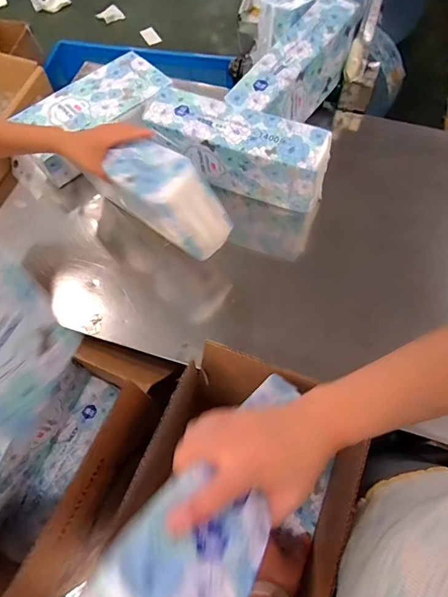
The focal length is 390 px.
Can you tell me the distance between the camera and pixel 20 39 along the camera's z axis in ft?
5.080

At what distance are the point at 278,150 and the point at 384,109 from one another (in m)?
1.374

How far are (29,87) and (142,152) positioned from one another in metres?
0.504

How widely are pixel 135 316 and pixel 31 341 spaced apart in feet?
0.945

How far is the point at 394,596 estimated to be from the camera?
0.257 meters

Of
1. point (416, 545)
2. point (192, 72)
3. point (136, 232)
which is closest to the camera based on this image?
point (416, 545)

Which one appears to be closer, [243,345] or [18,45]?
[243,345]

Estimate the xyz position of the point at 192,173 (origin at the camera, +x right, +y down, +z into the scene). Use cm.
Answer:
(-4.6, -18.3, 56.8)

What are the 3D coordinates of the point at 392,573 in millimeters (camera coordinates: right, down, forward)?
(116, 188, 267)

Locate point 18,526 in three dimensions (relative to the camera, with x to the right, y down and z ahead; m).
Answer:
(-0.382, 0.426, 0.726)

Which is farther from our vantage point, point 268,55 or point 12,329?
point 268,55

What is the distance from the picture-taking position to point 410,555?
0.264m

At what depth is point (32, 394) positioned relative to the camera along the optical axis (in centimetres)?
48.8

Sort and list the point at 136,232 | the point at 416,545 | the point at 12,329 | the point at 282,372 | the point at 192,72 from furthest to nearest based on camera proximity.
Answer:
the point at 192,72 > the point at 136,232 > the point at 282,372 > the point at 12,329 > the point at 416,545

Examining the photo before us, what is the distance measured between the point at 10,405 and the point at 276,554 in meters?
0.391

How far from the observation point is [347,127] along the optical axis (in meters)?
1.018

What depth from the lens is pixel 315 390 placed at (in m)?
0.369

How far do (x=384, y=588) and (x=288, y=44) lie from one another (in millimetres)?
899

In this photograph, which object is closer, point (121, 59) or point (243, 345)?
point (243, 345)

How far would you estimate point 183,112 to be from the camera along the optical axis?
29.51 inches

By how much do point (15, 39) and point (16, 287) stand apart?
159.8 cm

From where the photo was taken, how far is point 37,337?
49.6 cm

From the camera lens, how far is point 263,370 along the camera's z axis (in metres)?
0.549
